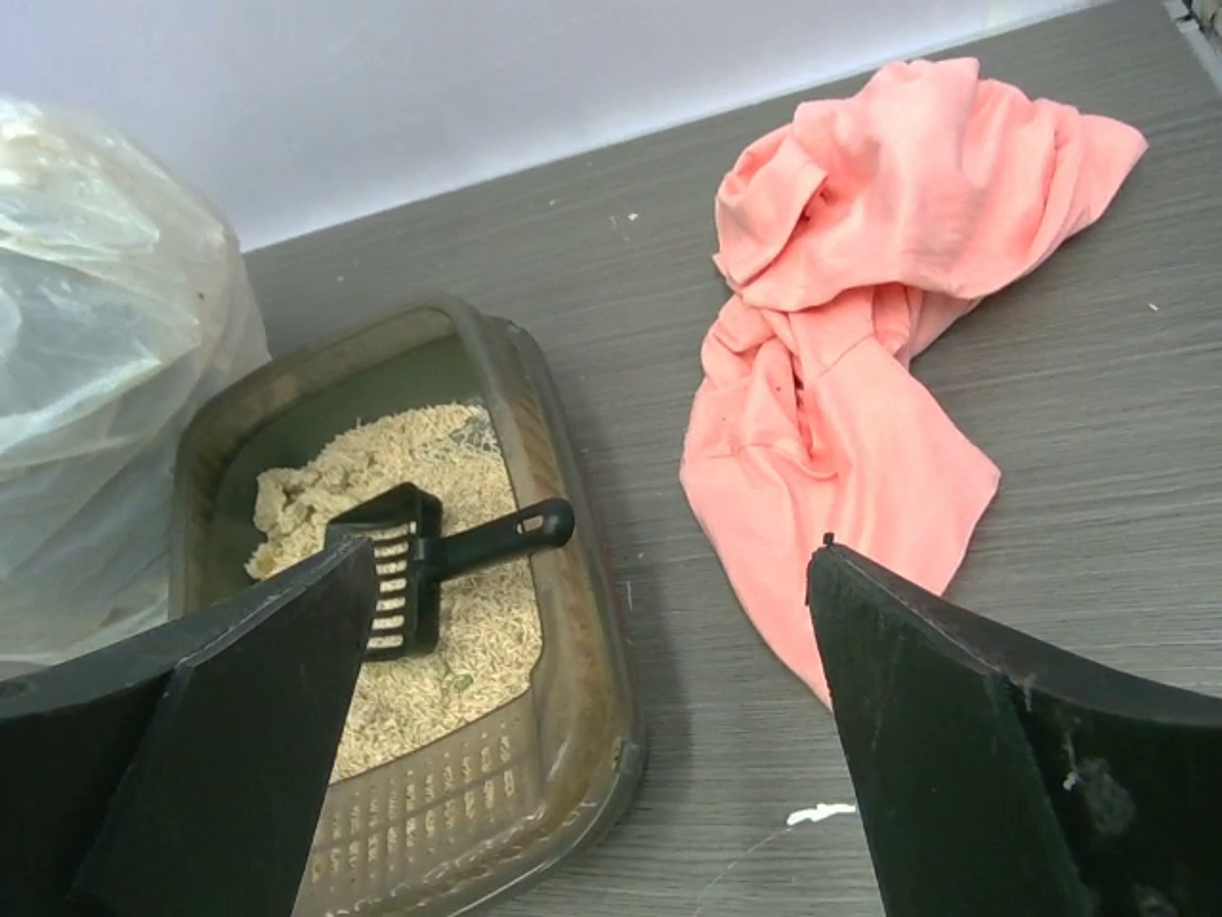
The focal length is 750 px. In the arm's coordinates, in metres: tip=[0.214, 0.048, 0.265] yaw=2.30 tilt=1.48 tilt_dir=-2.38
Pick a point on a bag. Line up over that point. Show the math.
Bag: pixel (128, 314)
Spot straight below the gripper: (792, 798)
Error right in the image ≈ -0.262 m
Error up in the image ≈ 0.199 m
Image right, in the arm's axes = (cos(yaw), sin(yaw)) = (cos(2.30), sin(2.30)) = (-0.666, 0.746)
Image up, in the arm's axes = (-sin(yaw), cos(yaw)) = (-0.746, -0.666)
Move = error right * image right + error up * image up = -0.262 * (-0.666, 0.746) + 0.199 * (-0.746, -0.666) = (0.026, -0.328) m
New position = tip + move = (0.214, 0.048) + (0.026, -0.328) = (0.240, -0.280) m
Distance to move = sqrt(0.026^2 + (-0.328)^2) = 0.329 m
Already lined up (within 0.02 m)? 0.329 >= 0.02, so no
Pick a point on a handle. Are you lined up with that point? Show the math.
Handle: pixel (541, 526)
Spot straight below the gripper: (792, 798)
Error right in the image ≈ -0.081 m
Error up in the image ≈ 0.100 m
Image right, in the arm's axes = (cos(yaw), sin(yaw)) = (cos(2.30), sin(2.30)) = (-0.666, 0.746)
Image up, in the arm's axes = (-sin(yaw), cos(yaw)) = (-0.746, -0.666)
Move = error right * image right + error up * image up = -0.081 * (-0.666, 0.746) + 0.100 * (-0.746, -0.666) = (-0.021, -0.127) m
New position = tip + move = (0.214, 0.048) + (-0.021, -0.127) = (0.193, -0.079) m
Distance to move = sqrt((-0.021)^2 + (-0.127)^2) = 0.129 m
Lined up (within 0.02 m)? 0.129 >= 0.02, so no
